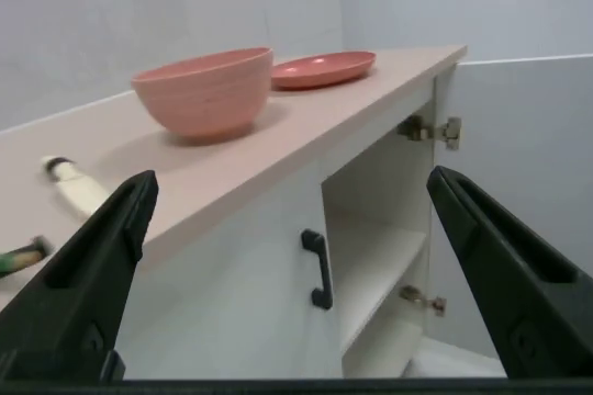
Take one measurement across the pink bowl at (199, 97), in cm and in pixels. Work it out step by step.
Real span ≈ 12.6 cm
Opposite edges: (146, 108), (269, 85)
Apparent span = √((269 - 146)² + (108 - 85)²) = 125 px
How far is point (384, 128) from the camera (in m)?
0.489
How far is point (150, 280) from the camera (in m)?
0.249
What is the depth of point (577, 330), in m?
0.069
